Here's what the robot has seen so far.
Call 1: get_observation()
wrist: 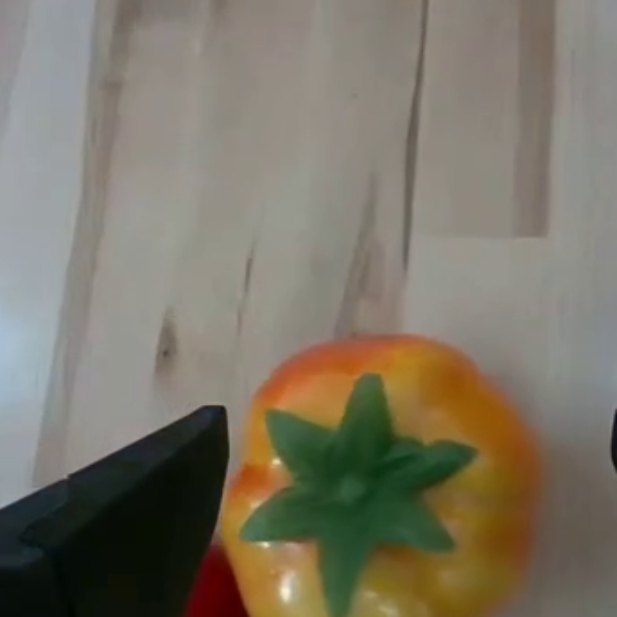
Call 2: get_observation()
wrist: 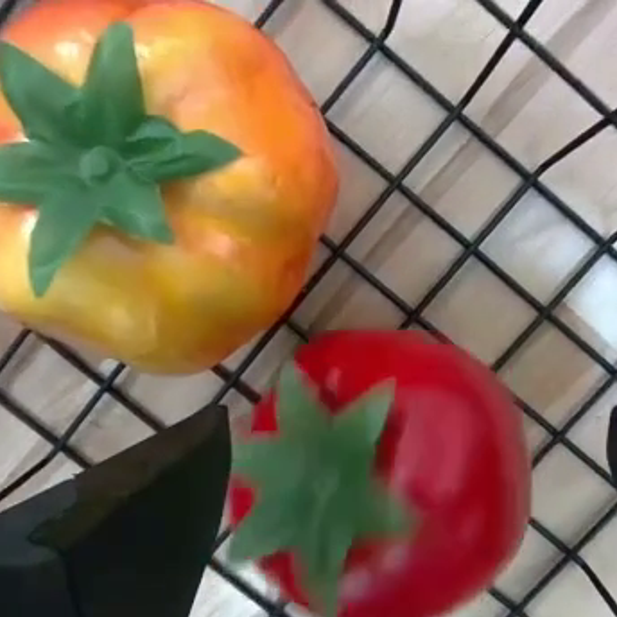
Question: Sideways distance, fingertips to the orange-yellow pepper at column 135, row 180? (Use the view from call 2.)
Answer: left by 5.1 centimeters

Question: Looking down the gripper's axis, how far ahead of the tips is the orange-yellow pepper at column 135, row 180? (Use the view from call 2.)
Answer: approx. 0.6 centimeters

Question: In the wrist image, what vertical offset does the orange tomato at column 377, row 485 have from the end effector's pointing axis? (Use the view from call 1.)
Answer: down by 1.4 centimeters

